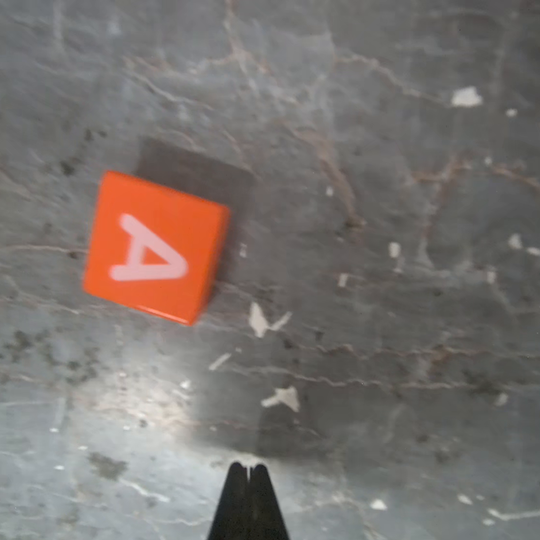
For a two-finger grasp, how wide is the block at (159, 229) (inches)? 1.2 inches
